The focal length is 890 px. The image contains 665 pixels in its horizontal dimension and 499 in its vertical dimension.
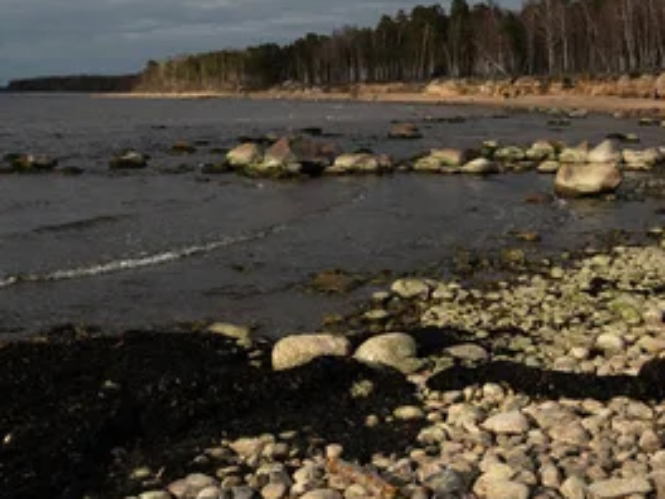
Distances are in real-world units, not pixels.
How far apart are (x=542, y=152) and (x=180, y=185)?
48.8ft

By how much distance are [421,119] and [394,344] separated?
66265 mm

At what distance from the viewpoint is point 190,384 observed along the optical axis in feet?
31.8

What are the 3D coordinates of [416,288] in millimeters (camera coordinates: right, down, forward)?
(1320, 587, 13811)

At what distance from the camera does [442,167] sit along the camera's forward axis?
33116mm

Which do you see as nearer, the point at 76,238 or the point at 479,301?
the point at 479,301

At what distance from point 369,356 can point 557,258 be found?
6945mm

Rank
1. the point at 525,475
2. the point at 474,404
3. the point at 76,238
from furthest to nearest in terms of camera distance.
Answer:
1. the point at 76,238
2. the point at 474,404
3. the point at 525,475

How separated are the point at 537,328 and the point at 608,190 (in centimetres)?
1367

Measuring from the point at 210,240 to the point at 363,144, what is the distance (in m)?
29.3

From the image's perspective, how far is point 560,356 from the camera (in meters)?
9.86

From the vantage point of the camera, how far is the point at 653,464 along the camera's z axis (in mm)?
6845

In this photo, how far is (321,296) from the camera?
46.8 feet

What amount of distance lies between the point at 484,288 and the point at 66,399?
658 centimetres

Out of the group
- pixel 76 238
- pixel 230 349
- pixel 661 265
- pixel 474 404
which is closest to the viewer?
pixel 474 404

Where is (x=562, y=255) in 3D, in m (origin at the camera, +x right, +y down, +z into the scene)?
(4.22, 0.12, 16.07)

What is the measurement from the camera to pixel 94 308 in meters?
14.1

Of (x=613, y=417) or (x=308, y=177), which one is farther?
(x=308, y=177)

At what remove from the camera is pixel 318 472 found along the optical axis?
7.39m

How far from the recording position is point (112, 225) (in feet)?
73.0

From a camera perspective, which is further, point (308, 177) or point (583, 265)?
point (308, 177)

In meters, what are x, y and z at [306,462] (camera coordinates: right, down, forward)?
(-0.19, 1.73, 7.64)

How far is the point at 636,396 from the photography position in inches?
330
